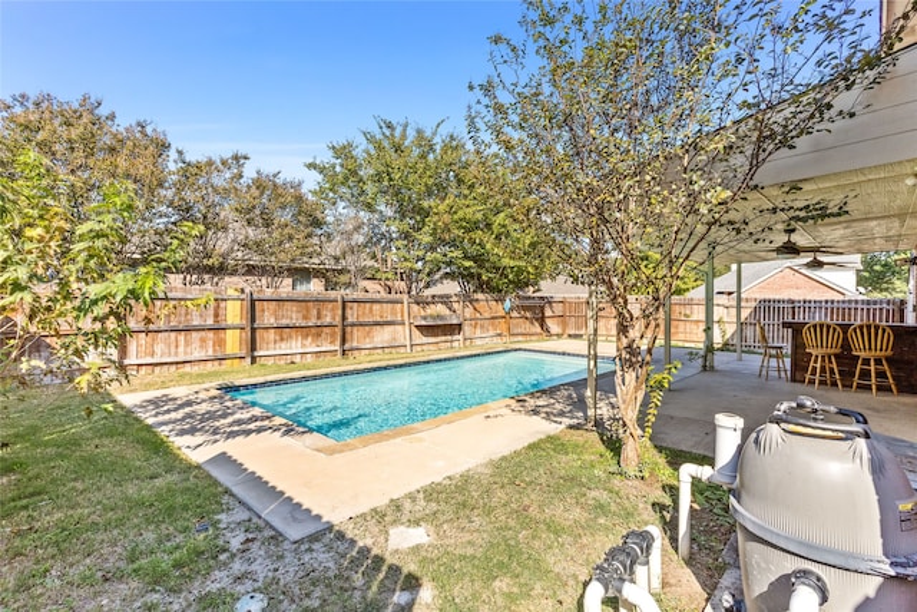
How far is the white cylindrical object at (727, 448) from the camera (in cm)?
217.0
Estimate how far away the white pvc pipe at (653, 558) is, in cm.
219.5
